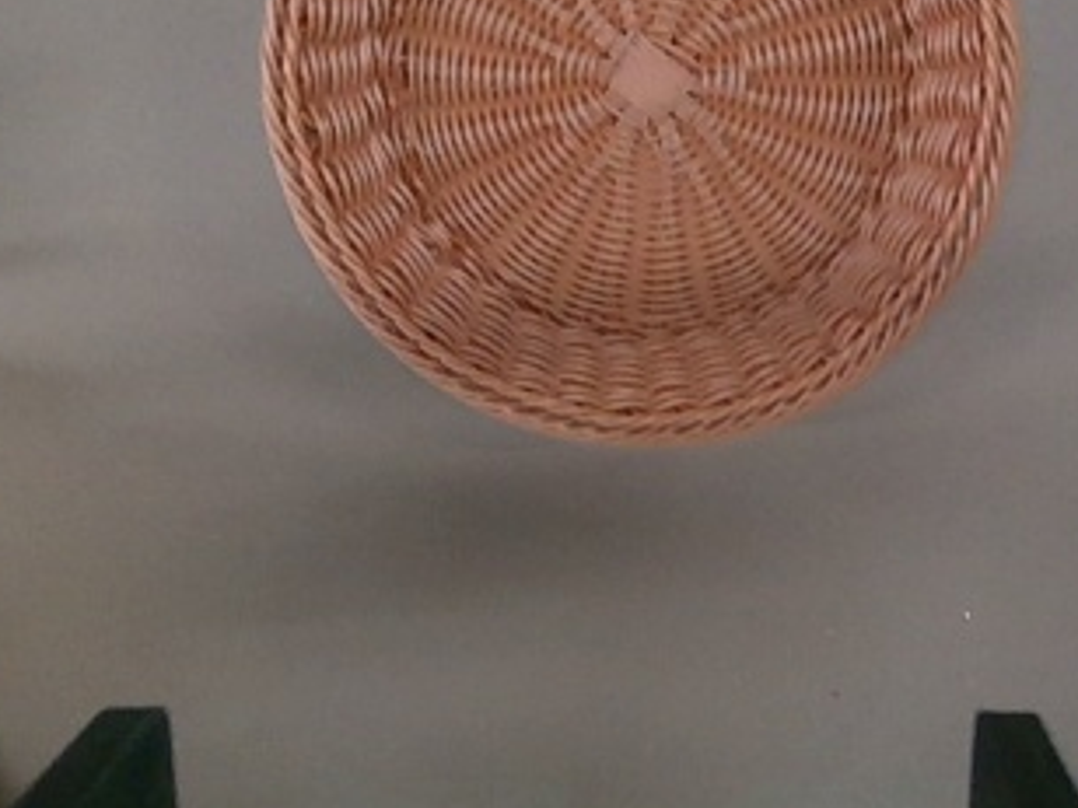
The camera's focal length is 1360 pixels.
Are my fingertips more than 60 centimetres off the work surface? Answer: No.
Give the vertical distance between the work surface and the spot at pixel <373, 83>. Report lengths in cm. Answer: The spot at pixel <373, 83> is 1.7 centimetres above the work surface.
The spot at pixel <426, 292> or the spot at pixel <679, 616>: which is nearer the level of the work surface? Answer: Of the spot at pixel <426, 292> and the spot at pixel <679, 616>, the spot at pixel <679, 616> is lower.
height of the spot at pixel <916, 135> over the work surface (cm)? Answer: The spot at pixel <916, 135> is 2.3 centimetres above the work surface.
